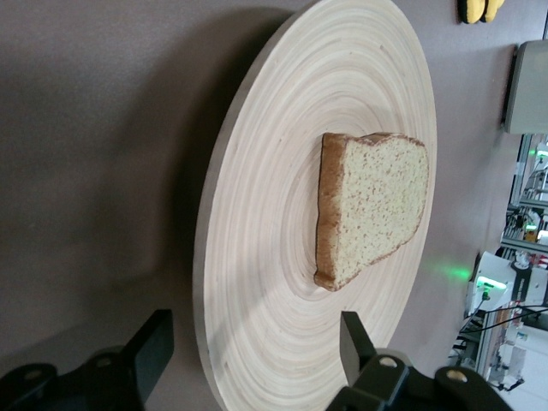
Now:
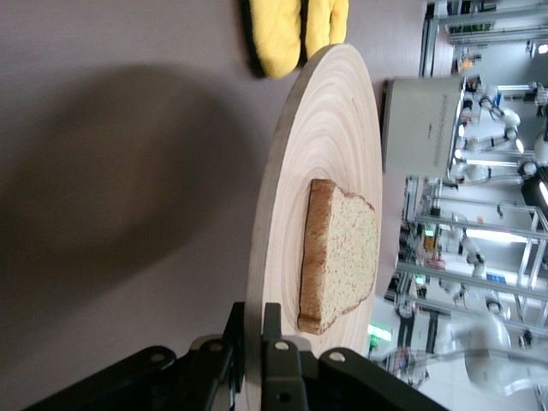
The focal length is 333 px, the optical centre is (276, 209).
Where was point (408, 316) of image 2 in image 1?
[524, 267]
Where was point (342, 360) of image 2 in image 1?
on the gripper
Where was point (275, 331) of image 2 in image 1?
on the gripper
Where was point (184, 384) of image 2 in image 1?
on the gripper
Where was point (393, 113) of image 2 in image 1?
[522, 74]
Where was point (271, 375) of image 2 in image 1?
on the gripper
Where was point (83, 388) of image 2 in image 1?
on the gripper
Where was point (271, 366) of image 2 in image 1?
on the gripper
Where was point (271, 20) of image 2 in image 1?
out of view
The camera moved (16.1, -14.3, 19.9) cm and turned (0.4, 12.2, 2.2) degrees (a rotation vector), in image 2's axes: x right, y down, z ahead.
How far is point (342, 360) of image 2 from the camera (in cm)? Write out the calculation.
In image 1: it moves with the camera, so can't triangulate
Depth by eye: about 10.8 cm
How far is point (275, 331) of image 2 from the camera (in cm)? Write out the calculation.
In image 1: it moves with the camera, so can't triangulate
Depth by eye: about 13.2 cm
